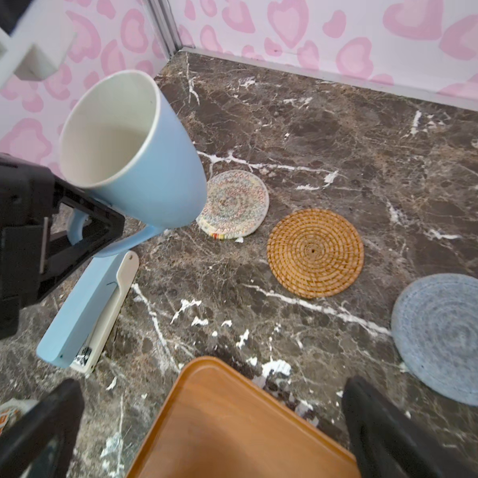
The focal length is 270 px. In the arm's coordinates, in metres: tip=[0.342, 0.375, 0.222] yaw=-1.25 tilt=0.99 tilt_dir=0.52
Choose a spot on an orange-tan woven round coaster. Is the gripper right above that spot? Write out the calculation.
Orange-tan woven round coaster: at (315, 249)
Going straight down, the gripper lands at: (268, 392)
Error right in the image ≈ 0.069 m
Error up in the image ≈ 0.137 m
Image right, in the arm's axes = (cos(yaw), sin(yaw)) = (cos(-1.25), sin(-1.25)) = (0.315, -0.949)
Image up, in the arm's axes = (-sin(yaw), cos(yaw)) = (0.949, 0.315)
Move = error right * image right + error up * image up = 0.069 * (0.315, -0.949) + 0.137 * (0.949, 0.315) = (0.152, -0.022) m
New position = tip + move = (0.342, 0.375) + (0.152, -0.022) = (0.494, 0.353) m
Length of the move = sqrt(0.152^2 + (-0.022)^2) = 0.154 m
Lined up (within 0.02 m)? 0.154 >= 0.02, so no
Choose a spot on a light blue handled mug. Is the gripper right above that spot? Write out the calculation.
Light blue handled mug: at (110, 128)
Going straight down, the gripper lands at: (268, 392)
Error right in the image ≈ -0.084 m
Error up in the image ≈ 0.172 m
Image right, in the arm's axes = (cos(yaw), sin(yaw)) = (cos(-1.25), sin(-1.25)) = (0.315, -0.949)
Image up, in the arm's axes = (-sin(yaw), cos(yaw)) = (0.949, 0.315)
Move = error right * image right + error up * image up = -0.084 * (0.315, -0.949) + 0.172 * (0.949, 0.315) = (0.137, 0.134) m
New position = tip + move = (0.342, 0.375) + (0.137, 0.134) = (0.479, 0.509) m
Length of the move = sqrt(0.137^2 + 0.134^2) = 0.192 m
Lined up (within 0.02 m)? 0.192 >= 0.02, so no
